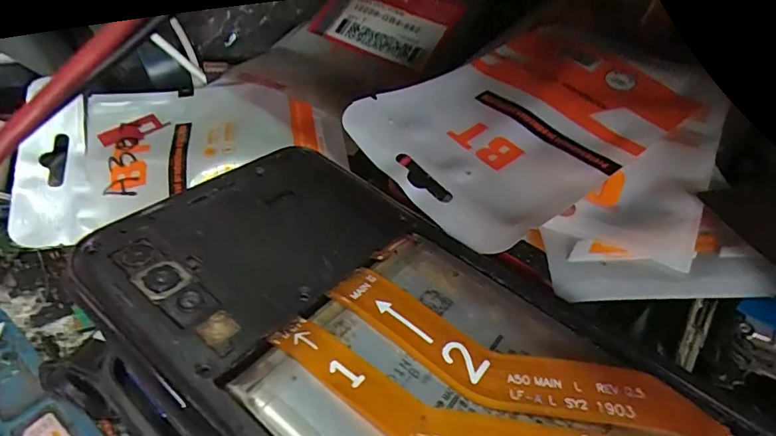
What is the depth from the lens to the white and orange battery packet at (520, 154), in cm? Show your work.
Opposite edges: (434, 222), (654, 69)
True size across the line of sight ≈ 9.0 cm
Size in the image = √((654 - 434)² + (222 - 69)²) = 268 px
Focal length ≈ 480 px
Distance = focal length × true size / size in the image = 480 × 9.0 / 268 = 16.1 cm
